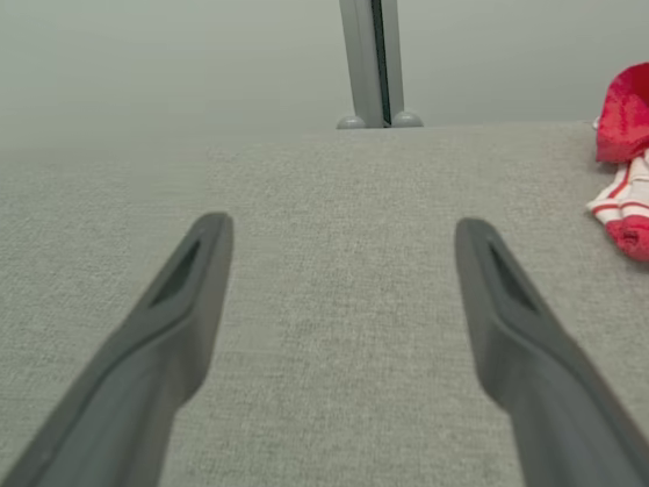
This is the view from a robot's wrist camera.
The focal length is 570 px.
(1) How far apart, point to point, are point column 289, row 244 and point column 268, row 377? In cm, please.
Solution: 8.5 centimetres
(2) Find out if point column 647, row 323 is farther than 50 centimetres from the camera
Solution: no
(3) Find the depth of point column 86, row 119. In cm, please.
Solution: 79.3 centimetres
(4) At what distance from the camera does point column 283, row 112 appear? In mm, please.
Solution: 720 millimetres
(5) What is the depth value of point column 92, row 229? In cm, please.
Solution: 33.9 centimetres
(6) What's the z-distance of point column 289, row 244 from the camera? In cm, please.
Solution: 29.5 centimetres
